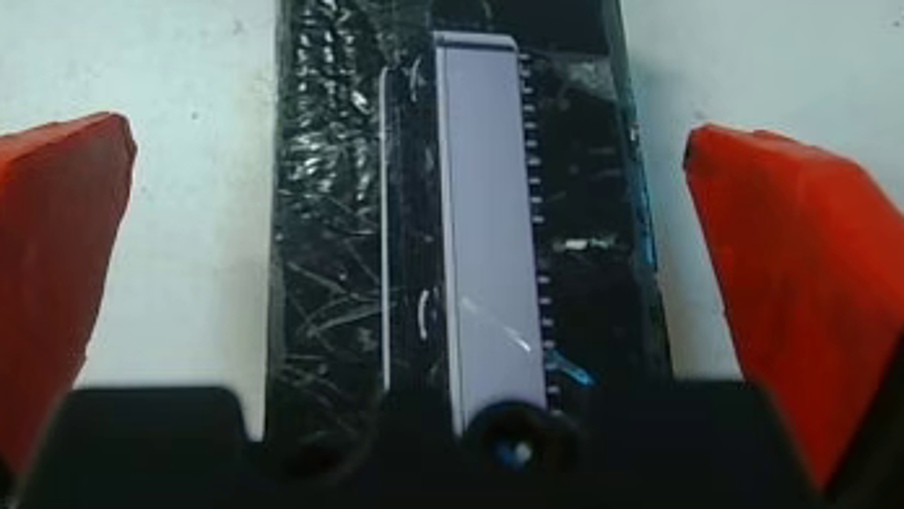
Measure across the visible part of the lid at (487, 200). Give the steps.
True size ≈ 5.3 cm
Opposite edges: (274, 215), (645, 190)
Size in pixels = √((645 − 274)² + (215 − 190)²) = 372 px
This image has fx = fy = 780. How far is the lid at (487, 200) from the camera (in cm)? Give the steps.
Depth = focal length × true size / size in pixels = 780 × 5.3 / 372 = 11.1 cm
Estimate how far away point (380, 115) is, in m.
0.12
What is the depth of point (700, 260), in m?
0.13
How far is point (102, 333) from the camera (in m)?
0.14
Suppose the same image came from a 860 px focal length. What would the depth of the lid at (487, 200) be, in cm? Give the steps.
Depth = focal length × true size / size in pixels = 860 × 5.3 / 372 = 12.3 cm
